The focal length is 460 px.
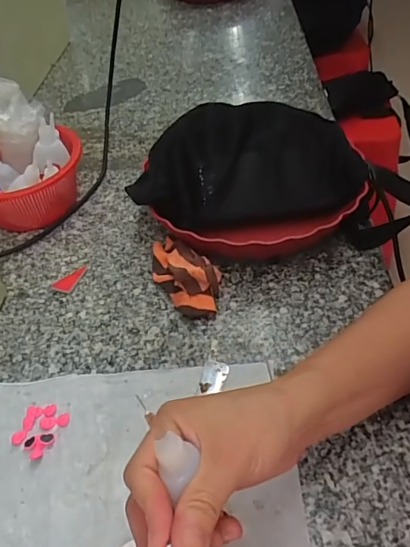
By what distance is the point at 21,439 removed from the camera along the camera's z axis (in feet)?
1.192

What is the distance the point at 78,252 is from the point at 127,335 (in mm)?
133

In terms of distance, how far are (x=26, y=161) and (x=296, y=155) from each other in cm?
32.9

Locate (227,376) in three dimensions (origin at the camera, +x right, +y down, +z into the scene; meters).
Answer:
(0.019, 0.088, 0.394)

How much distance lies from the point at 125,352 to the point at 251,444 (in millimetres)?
197

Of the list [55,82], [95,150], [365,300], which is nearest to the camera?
[365,300]

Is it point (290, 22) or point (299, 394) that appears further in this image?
point (290, 22)

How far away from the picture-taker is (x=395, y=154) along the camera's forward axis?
1139 mm

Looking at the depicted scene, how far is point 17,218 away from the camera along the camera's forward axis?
0.517m

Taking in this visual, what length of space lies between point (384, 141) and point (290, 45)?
15.62 inches

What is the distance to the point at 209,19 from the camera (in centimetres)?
98.7

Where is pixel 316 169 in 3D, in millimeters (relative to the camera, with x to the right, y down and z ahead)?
(122, -114, 498)

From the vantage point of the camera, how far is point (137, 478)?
241 millimetres

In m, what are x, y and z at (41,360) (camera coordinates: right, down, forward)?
(-0.150, 0.080, 0.417)

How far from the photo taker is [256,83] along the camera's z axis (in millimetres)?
760

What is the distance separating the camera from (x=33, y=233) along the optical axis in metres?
0.535

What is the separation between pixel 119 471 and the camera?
0.344m

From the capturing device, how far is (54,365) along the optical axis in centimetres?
41.1

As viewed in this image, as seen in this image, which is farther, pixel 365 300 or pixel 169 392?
pixel 365 300

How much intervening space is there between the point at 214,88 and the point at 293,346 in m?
0.517

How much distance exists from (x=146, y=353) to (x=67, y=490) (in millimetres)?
126

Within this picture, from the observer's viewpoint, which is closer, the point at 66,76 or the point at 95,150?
the point at 95,150

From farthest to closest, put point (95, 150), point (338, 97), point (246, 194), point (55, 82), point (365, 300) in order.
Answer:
point (338, 97) > point (55, 82) > point (95, 150) > point (246, 194) > point (365, 300)
